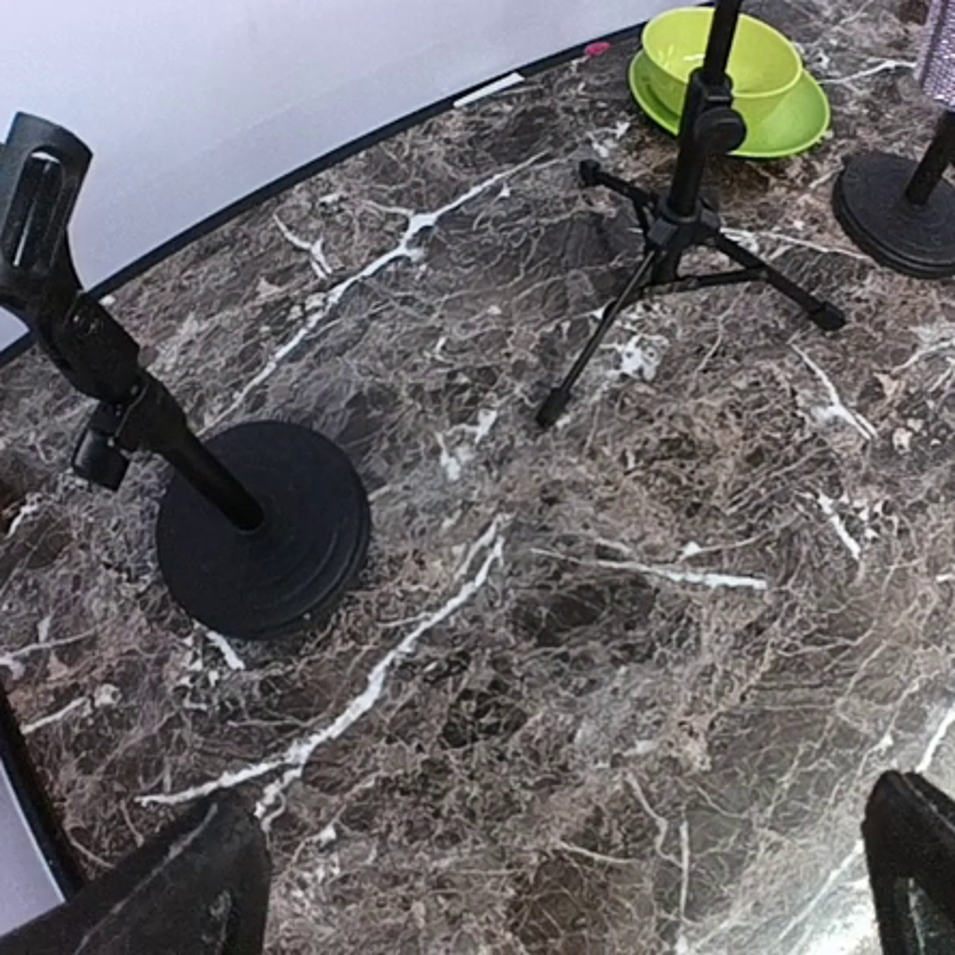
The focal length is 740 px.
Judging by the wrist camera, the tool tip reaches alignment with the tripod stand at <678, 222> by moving up.
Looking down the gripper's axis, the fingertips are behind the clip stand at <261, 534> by 225 millimeters.
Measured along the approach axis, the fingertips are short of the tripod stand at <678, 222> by 300 millimeters.
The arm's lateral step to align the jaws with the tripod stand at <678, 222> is 57 millimeters to the right.
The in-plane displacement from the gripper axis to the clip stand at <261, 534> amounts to 144 millimeters to the left and 90 millimeters down.
